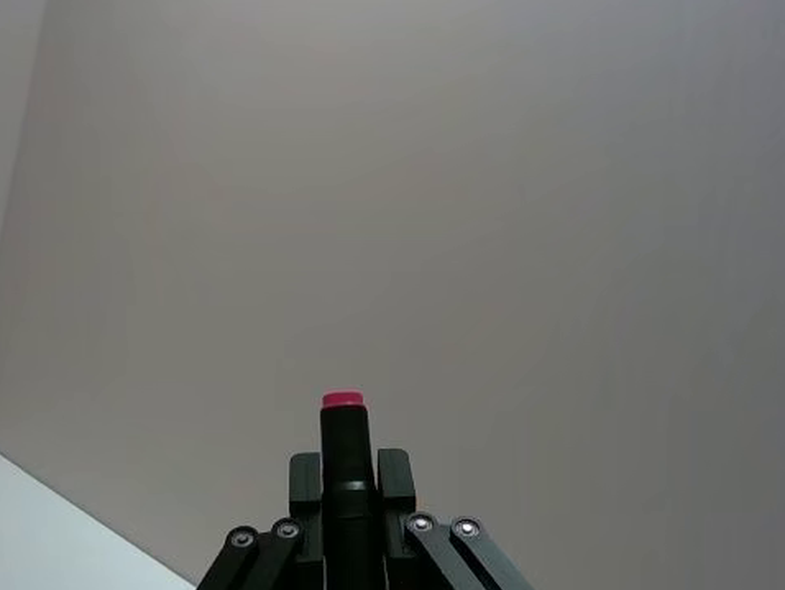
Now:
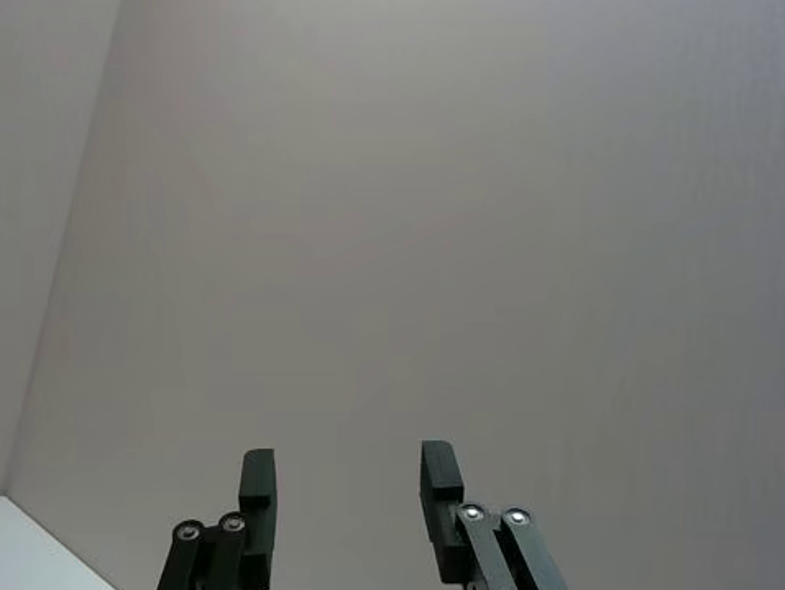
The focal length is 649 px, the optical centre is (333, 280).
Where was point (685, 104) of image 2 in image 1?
[604, 68]
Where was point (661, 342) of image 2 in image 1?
[575, 281]
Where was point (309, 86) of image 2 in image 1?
[260, 35]
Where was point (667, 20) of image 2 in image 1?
out of view
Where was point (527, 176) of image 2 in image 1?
[464, 130]
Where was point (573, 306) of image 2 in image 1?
[502, 249]
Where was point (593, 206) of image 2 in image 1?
[521, 159]
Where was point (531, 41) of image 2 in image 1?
[470, 2]
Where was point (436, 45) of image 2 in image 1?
[381, 0]
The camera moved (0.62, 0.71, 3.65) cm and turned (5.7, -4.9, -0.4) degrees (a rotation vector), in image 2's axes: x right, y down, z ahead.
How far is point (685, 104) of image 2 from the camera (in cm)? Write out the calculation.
Same point in image 1: (604, 68)
Lens distortion: small
With the camera's turn undone = (604, 68) rotated by (-5.7, 4.9, 0.4) degrees = (664, 133)
Parallax in y = 133 - 104 = 29 px
Pixels from centre = 133 - 280 = -147 px
Depth = (focal length * move down - pixels from centre * move ahead) / parallax = (649 * 0.71 - (-147) * 3.65) / 29 = (460.79 - (-536.55)) / 29 = 997.34 / 29 = 34.4 cm
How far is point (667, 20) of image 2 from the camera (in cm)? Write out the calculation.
Same point in image 1: out of view, so can't triangulate
Estimated depth ≈ 36.8 cm
